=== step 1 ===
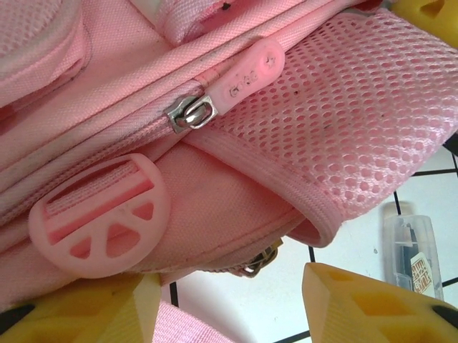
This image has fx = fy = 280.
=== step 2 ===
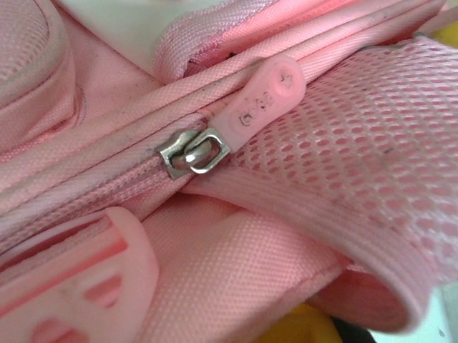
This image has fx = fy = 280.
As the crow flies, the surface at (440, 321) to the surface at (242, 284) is 201 mm.
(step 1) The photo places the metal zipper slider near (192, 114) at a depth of 74 mm.
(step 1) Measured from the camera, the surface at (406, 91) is 73 mm away.
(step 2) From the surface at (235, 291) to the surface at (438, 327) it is 200 mm.
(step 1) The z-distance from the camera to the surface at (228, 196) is 73 mm.
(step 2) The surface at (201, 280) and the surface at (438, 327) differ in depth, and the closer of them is the surface at (201, 280).
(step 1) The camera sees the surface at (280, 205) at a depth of 72 mm.
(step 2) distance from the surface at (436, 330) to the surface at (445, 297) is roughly 26 mm
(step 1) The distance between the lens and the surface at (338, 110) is 74 mm.
